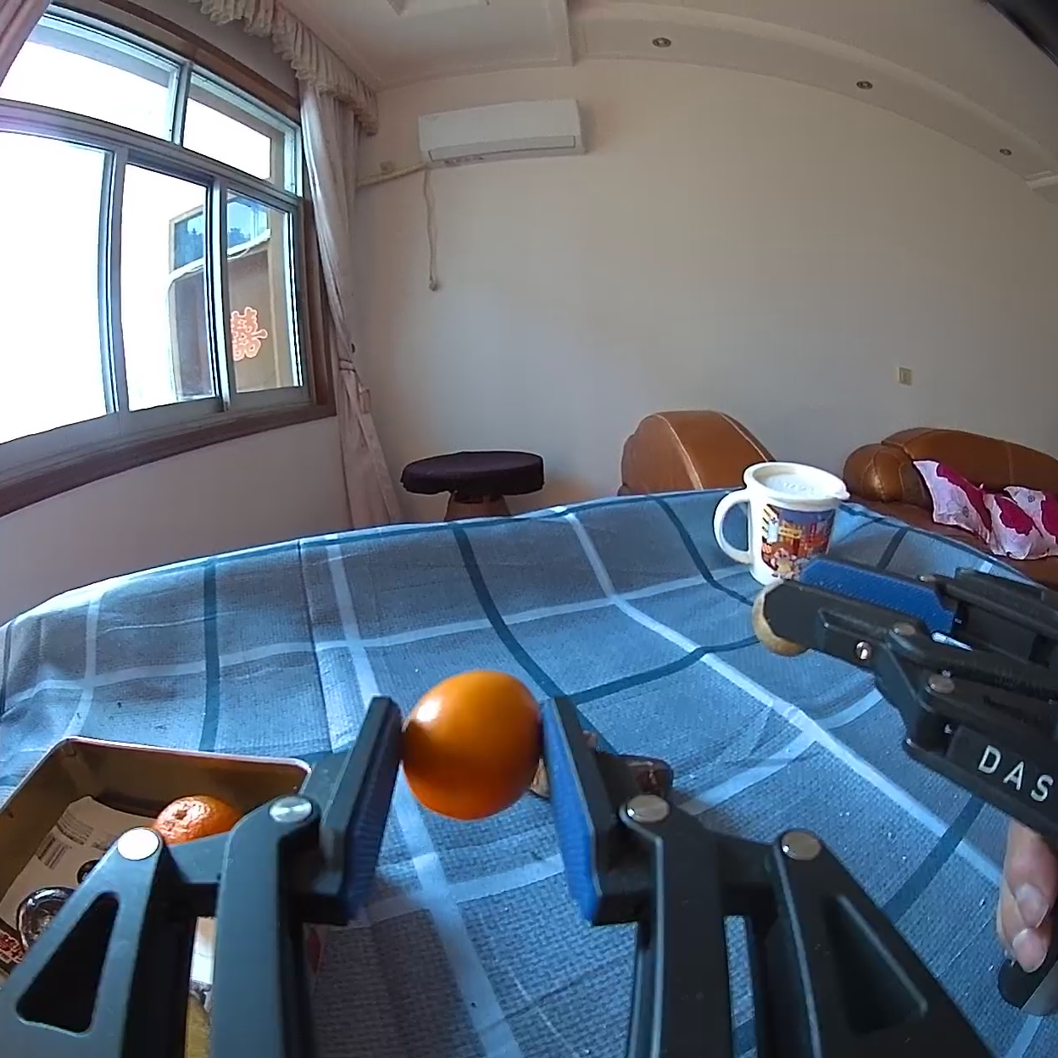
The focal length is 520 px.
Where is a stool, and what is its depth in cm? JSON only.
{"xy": [477, 480], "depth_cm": 202.9}
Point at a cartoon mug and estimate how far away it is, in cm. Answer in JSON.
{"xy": [793, 499], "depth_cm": 36.7}
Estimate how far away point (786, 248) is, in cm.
181.8
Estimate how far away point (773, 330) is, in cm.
200.5
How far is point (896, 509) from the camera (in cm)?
169.5
